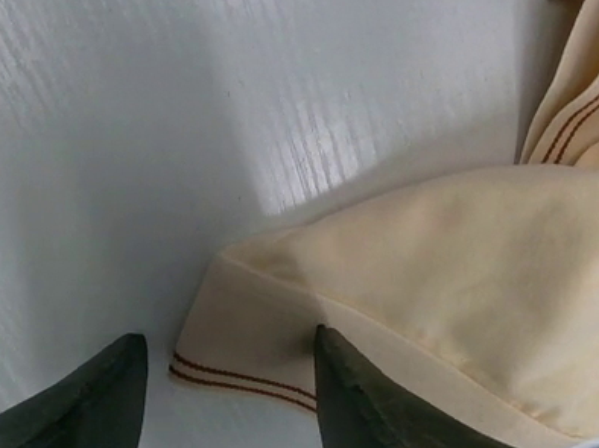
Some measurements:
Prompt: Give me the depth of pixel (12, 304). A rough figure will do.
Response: Pixel (12, 304) sits about 14 centimeters away.

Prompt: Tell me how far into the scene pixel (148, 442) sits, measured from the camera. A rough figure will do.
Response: Looks like 16 centimeters.

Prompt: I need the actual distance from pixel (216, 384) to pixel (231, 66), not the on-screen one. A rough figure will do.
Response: Estimated: 8 centimeters.

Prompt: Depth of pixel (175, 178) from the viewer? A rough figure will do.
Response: I'd estimate 14 centimeters.

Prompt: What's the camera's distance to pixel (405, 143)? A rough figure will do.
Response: Close to 15 centimeters.

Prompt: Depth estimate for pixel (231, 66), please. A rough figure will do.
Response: Estimated at 13 centimeters.

